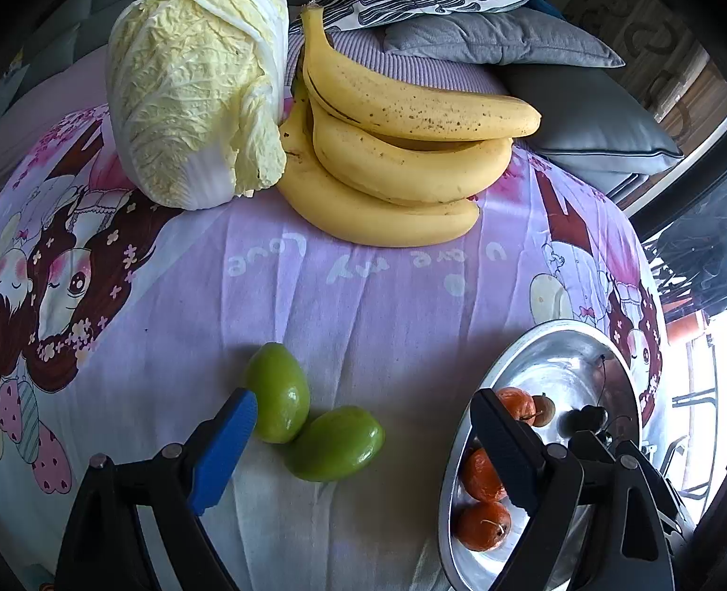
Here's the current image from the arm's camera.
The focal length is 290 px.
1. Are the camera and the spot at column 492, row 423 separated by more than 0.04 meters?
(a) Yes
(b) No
a
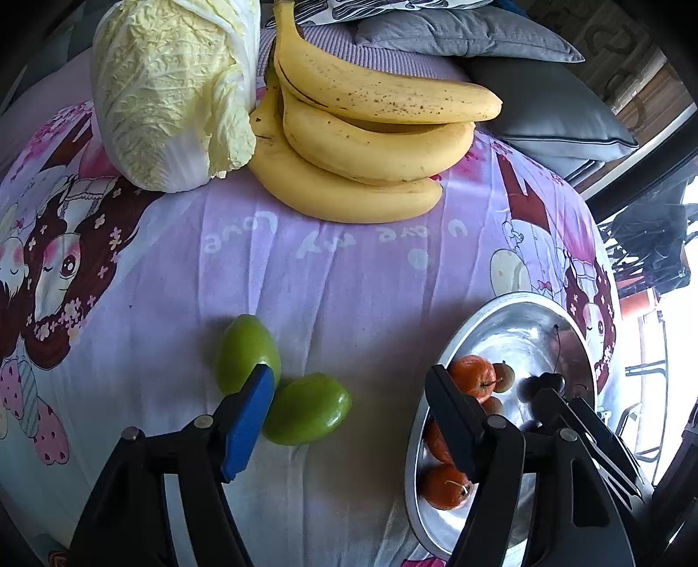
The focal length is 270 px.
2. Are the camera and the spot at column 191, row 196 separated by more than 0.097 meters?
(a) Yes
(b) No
a
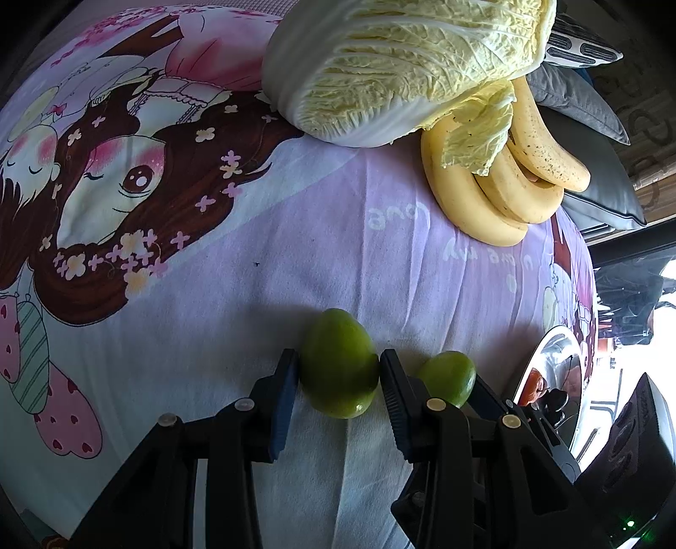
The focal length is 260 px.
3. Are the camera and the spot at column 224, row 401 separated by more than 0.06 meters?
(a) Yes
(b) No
a
